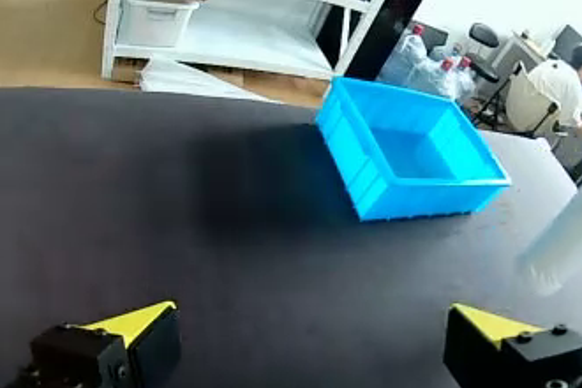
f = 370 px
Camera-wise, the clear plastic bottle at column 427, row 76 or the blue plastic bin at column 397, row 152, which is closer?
the blue plastic bin
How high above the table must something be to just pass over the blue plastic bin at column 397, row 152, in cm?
7.3 cm
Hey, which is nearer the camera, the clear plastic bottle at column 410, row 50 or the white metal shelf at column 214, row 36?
the white metal shelf
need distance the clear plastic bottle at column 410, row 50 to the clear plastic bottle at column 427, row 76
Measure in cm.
23.1 cm
